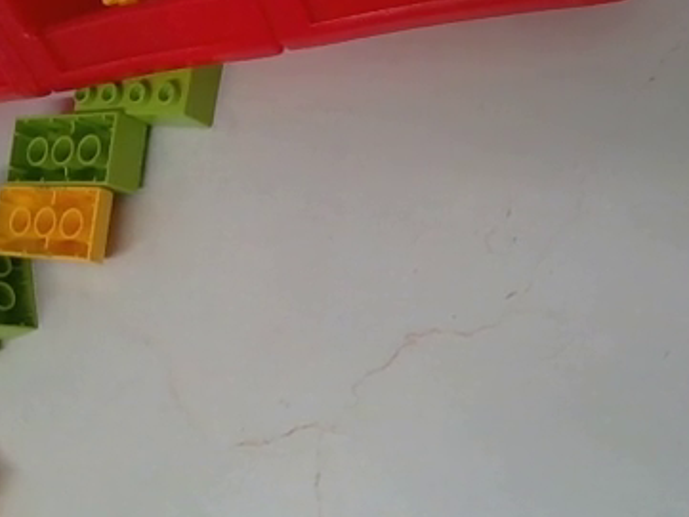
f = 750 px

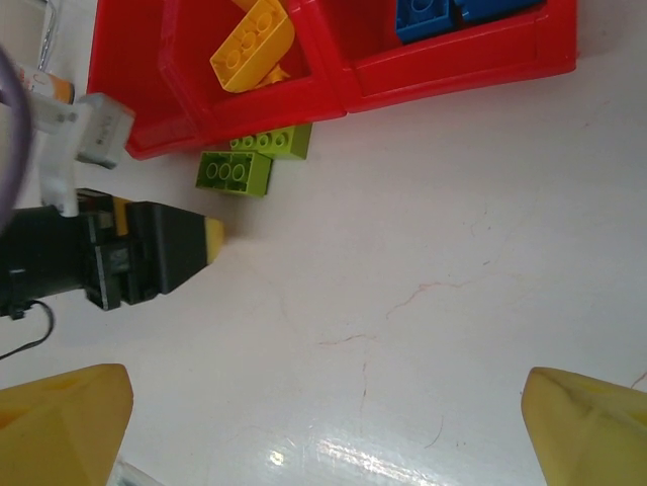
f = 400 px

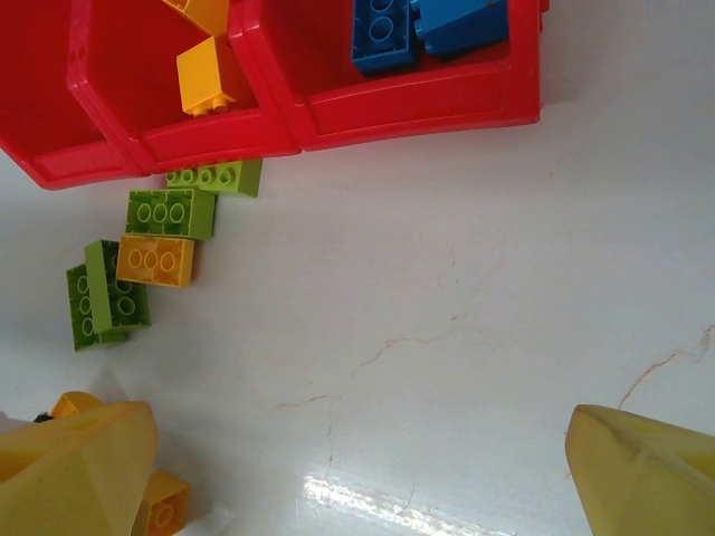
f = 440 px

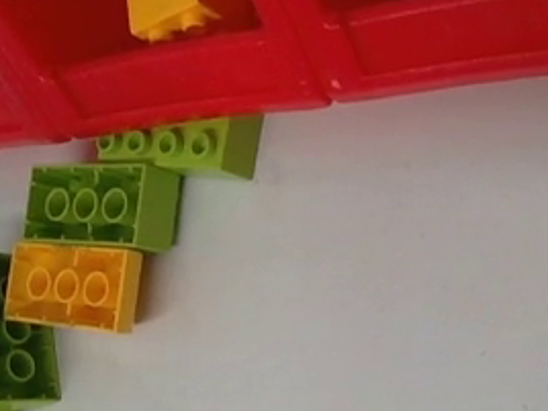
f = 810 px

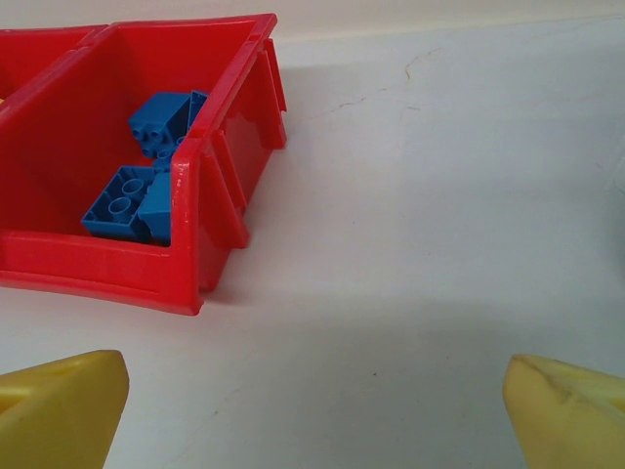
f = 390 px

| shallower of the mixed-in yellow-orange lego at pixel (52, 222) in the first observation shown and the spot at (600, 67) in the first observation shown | The spot at (600, 67) in the first observation shown |
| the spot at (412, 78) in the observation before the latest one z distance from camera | 0.243 m |
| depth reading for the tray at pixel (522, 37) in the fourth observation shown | 0.218 m |
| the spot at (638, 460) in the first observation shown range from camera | 0.227 m |
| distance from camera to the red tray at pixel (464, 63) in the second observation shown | 0.195 m |
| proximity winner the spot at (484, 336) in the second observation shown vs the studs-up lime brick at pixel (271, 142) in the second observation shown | The spot at (484, 336) in the second observation shown |
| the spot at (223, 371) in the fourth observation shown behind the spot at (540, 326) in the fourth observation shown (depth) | 0.068 m |
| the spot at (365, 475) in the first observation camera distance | 0.266 m |
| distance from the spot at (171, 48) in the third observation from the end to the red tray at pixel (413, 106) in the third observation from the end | 0.191 m |
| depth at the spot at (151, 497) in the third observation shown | 0.273 m |
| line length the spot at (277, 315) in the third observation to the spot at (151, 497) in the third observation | 0.140 m |
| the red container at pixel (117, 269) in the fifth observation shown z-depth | 0.165 m |
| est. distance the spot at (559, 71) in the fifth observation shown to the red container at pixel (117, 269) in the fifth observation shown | 0.329 m |
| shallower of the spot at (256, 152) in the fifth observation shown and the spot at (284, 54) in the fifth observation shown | The spot at (256, 152) in the fifth observation shown |
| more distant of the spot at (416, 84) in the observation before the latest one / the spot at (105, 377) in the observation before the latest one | The spot at (105, 377) in the observation before the latest one |
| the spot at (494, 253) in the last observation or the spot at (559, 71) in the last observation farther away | The spot at (559, 71) in the last observation |
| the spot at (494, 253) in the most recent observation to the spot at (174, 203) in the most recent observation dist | 0.155 m |
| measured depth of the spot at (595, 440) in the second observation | 0.071 m |
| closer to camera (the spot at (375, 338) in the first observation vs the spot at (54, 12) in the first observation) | The spot at (375, 338) in the first observation |
